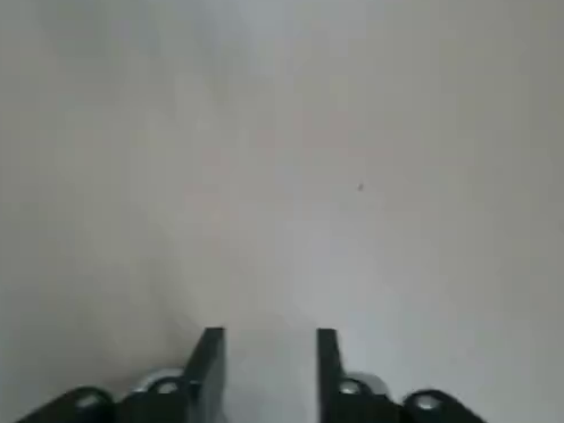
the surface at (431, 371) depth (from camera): 41.0 centimetres
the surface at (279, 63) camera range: 34.7 centimetres
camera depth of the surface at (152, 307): 38.3 centimetres
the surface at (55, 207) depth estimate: 36.0 centimetres
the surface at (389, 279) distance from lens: 38.9 centimetres
